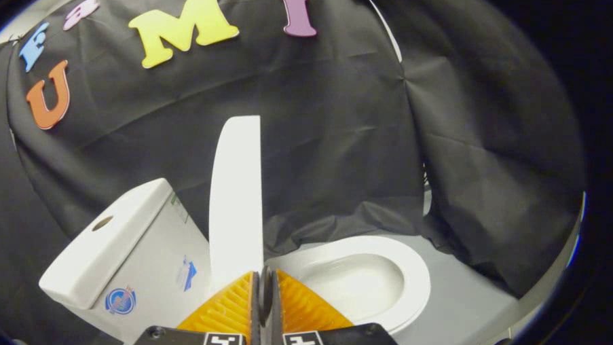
Give the depth of point (162, 199) relative to the camera. Tell me briefly.
Answer: Along the camera's viewing axis, point (162, 199) is 0.369 m out.
Give the depth of point (372, 218) relative to the camera. Tell me briefly.
Answer: Along the camera's viewing axis, point (372, 218) is 1.204 m out.
Give the depth of point (372, 43) relative to the camera. Tell me briefly.
Answer: Along the camera's viewing axis, point (372, 43) is 0.822 m out.
Give the depth of point (109, 259) relative to the camera. Tell me briefly.
Answer: Along the camera's viewing axis, point (109, 259) is 0.164 m out.
Give the depth of point (311, 329) relative to the camera. Tell me briefly.
Answer: Along the camera's viewing axis, point (311, 329) is 0.072 m out.
Give the depth of point (311, 232) relative to the camera. Tell me briefly.
Answer: Along the camera's viewing axis, point (311, 232) is 1.156 m out.
Need depth of point (289, 248) from the camera. Tell me briefly.
Answer: The camera depth at point (289, 248) is 1.116 m.
